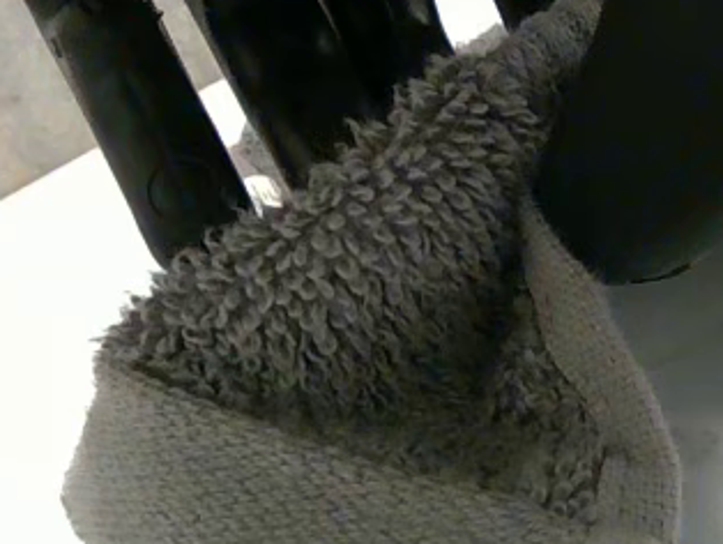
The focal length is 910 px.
The additional distance from the camera to the point at (468, 12), beyond the point at (691, 540), is 379 mm.
Of the point at (1, 439) and the point at (58, 252), the one nearer the lens is the point at (1, 439).
Seen from the camera, the point at (712, 381) lies at a depth of 181 mm.
